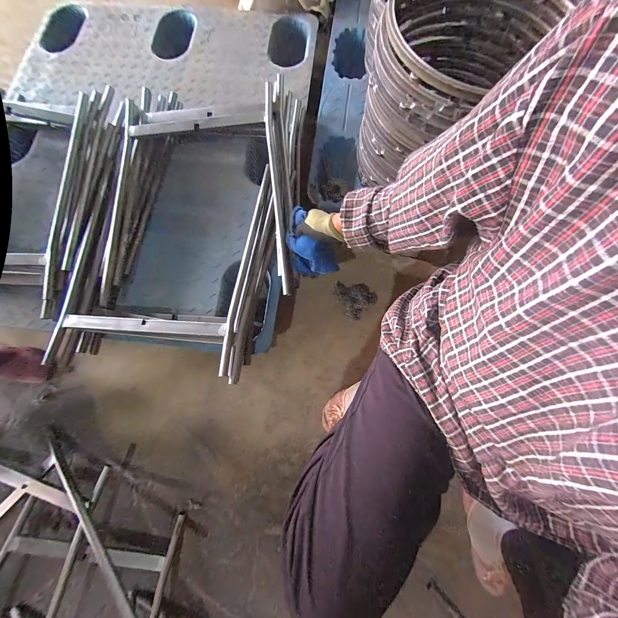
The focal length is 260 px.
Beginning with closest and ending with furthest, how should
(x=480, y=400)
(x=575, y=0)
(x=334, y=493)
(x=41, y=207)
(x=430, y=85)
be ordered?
(x=480, y=400) < (x=334, y=493) < (x=430, y=85) < (x=575, y=0) < (x=41, y=207)

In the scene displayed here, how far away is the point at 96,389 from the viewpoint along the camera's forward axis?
79.2cm

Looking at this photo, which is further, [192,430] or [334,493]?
[192,430]

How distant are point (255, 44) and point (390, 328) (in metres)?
1.188

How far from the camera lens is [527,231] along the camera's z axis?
16.9 centimetres

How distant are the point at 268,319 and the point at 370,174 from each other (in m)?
0.481

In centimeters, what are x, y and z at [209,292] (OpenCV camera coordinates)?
(-27.0, -4.5, 71.6)

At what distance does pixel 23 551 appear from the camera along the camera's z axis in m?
0.651

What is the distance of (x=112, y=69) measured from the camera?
98.5 centimetres

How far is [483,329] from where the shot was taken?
0.727ft

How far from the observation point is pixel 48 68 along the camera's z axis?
3.222 feet

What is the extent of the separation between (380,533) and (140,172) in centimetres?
101.4

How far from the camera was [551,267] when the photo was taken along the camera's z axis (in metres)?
0.167

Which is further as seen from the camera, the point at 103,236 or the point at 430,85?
the point at 103,236

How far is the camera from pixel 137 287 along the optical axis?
71.1 centimetres

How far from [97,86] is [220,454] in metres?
1.319

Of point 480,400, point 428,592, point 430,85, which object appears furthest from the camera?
point 428,592

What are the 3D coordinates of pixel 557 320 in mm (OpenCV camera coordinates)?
(162, 7, 171)

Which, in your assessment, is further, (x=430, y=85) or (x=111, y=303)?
(x=111, y=303)

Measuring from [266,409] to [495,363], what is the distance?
666mm

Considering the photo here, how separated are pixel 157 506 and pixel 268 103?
1.147m

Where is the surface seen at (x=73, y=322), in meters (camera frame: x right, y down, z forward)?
(-0.557, 0.031, 0.621)

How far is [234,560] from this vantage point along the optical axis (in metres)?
0.692
